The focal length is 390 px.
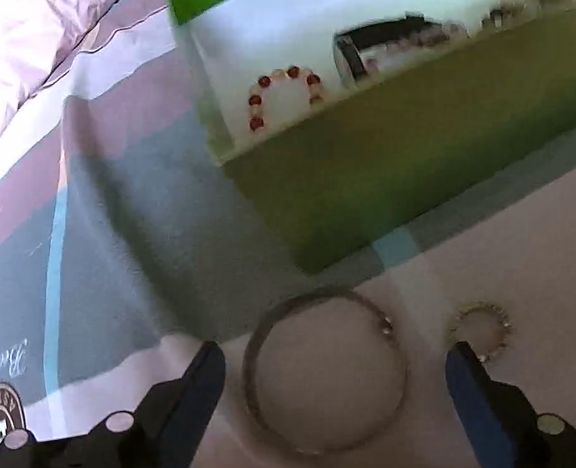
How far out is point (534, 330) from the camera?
0.354 feet

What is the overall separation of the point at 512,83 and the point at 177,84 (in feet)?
0.77

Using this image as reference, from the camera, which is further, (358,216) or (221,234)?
(221,234)

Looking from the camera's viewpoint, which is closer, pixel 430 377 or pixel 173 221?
pixel 430 377

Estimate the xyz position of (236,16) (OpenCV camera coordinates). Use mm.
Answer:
(-40, -153, 242)

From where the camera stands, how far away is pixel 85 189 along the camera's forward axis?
22.3 cm

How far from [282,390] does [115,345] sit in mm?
91

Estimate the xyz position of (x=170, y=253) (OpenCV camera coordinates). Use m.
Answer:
(-0.057, 0.009, 0.183)

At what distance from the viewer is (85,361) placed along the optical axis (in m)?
0.17

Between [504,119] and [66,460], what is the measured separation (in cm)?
16.5

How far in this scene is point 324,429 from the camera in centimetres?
11.8

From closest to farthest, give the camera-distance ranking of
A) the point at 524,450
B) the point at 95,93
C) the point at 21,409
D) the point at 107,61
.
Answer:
1. the point at 524,450
2. the point at 21,409
3. the point at 95,93
4. the point at 107,61

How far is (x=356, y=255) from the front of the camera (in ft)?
0.48

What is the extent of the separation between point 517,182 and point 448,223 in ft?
0.12

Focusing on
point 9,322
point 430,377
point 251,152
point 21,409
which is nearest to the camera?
point 251,152

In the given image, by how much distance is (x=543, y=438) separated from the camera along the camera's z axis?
2.35 inches

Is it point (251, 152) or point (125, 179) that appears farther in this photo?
point (125, 179)

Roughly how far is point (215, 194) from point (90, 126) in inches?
7.04

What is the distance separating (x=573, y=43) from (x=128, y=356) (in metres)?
0.22

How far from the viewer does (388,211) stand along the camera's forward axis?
0.14 meters

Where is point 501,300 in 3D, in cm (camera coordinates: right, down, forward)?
(7.3, 2.3, 11.8)

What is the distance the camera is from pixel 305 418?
12.2 cm

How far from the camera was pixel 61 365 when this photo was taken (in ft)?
0.58
